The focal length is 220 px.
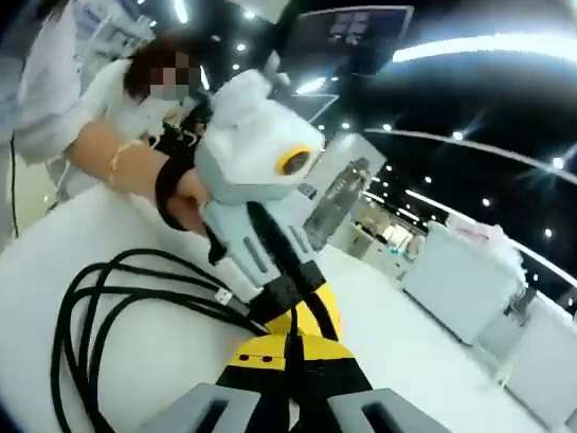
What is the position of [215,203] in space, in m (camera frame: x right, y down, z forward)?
(-0.048, -0.009, 0.141)

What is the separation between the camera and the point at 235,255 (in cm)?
13.5

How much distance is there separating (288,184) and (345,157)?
5.404 metres

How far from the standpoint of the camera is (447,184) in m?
4.029

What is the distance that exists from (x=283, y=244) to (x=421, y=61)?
3076mm

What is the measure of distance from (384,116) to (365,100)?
49.8 cm

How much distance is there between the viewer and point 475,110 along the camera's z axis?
1861 mm

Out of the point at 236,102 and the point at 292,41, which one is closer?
the point at 236,102

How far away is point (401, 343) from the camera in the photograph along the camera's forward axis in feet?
0.894

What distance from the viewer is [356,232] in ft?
12.622

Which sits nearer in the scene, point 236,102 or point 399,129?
point 236,102

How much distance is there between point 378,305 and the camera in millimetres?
399

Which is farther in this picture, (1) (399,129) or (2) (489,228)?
(1) (399,129)

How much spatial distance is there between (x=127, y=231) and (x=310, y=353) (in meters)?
0.188

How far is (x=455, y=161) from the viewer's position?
3203mm

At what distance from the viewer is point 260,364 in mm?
70

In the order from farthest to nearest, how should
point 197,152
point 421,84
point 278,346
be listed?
point 421,84, point 197,152, point 278,346

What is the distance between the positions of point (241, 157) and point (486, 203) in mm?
5101

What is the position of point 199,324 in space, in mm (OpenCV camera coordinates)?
(-64, 75, 135)

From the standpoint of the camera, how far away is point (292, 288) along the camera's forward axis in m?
0.147

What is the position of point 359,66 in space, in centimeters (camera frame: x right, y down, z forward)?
(23.6, -52.6, 62.1)

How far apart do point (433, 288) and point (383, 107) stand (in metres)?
3.841

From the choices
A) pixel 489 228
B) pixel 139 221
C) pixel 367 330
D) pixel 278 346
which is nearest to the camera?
pixel 278 346
